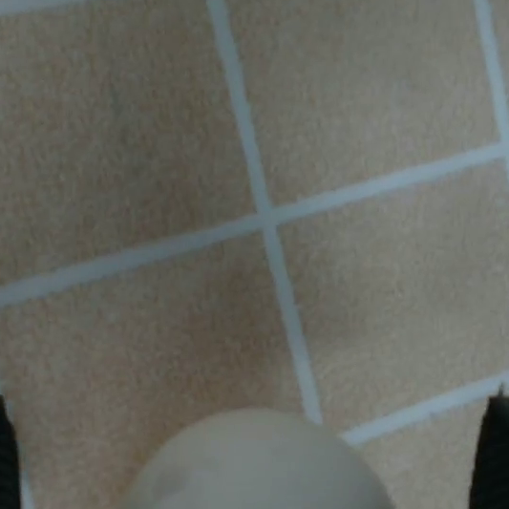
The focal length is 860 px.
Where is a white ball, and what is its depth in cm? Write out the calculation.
Location: (258, 502)
Edges: (127, 493), (386, 493)
Size in the image = 386 - 127 = 259 px
Actual size ≈ 3.5 cm
Depth = focal length * actual size / size in the image = 860 * 3.5 / 259 = 11.6 cm
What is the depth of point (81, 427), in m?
0.130
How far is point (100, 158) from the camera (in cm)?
13.0
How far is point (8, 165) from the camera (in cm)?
12.6
